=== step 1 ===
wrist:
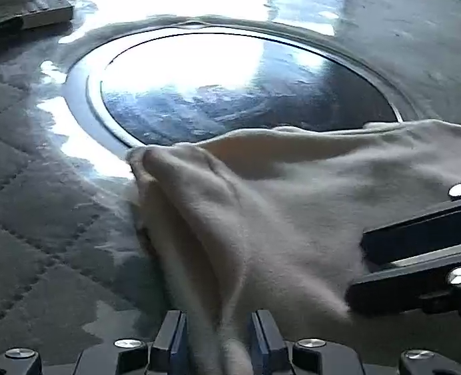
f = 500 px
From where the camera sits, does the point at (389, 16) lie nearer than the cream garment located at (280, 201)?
no

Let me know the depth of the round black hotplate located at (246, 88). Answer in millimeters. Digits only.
369

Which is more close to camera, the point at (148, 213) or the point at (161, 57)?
point at (148, 213)

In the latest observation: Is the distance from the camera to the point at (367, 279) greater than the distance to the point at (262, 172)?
no

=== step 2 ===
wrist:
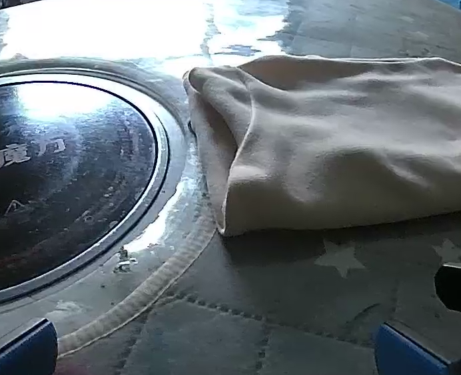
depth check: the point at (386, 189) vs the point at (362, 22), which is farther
point at (362, 22)

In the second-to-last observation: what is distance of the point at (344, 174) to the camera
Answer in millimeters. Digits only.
256

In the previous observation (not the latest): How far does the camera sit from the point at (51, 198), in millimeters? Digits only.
241

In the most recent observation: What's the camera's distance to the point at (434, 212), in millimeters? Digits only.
254

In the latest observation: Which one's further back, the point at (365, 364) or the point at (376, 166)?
point at (376, 166)

